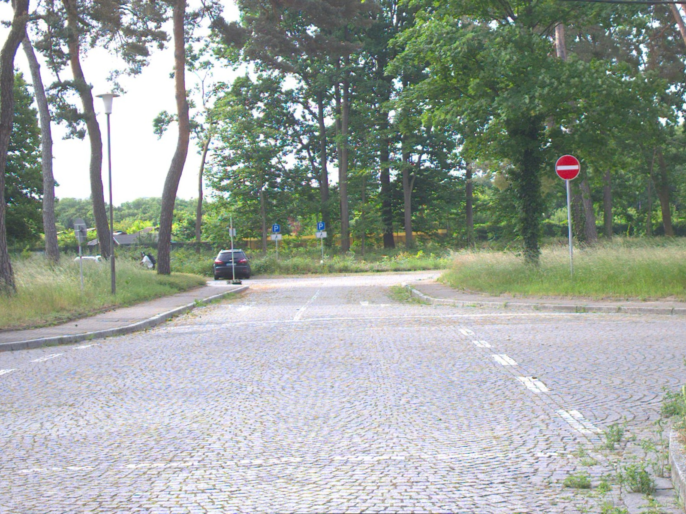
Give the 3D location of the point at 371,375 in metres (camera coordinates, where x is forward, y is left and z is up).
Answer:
(16.22, -0.31, -1.30)

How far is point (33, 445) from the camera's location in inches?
452

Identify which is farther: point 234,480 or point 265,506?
point 234,480

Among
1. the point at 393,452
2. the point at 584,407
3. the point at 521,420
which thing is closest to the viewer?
the point at 393,452

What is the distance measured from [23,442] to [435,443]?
3.36 m

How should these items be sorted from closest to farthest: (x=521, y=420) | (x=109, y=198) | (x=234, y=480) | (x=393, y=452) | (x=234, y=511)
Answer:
(x=234, y=511) < (x=234, y=480) < (x=393, y=452) < (x=521, y=420) < (x=109, y=198)

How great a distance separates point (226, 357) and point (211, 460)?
9.43 m

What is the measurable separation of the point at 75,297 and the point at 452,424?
73.2ft

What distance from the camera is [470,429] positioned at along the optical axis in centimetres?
1155

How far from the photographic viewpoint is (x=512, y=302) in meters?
34.0

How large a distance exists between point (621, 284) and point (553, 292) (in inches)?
97.1

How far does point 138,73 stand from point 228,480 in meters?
52.8

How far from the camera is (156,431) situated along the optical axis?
12017 mm

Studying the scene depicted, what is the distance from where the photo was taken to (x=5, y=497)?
29.8 ft

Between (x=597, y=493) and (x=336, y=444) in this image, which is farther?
(x=336, y=444)

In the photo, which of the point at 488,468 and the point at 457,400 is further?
the point at 457,400

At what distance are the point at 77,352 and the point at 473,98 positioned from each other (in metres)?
20.1

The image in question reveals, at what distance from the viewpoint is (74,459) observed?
10.6 meters

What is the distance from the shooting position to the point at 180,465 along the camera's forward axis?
10.1 m

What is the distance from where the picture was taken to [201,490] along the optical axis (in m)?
9.01

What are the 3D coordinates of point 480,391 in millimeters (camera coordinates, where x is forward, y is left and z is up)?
(14288, -1341, -1302)

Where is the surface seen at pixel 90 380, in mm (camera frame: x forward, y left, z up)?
(16968, 2903, -1409)

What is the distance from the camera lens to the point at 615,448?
10420 mm
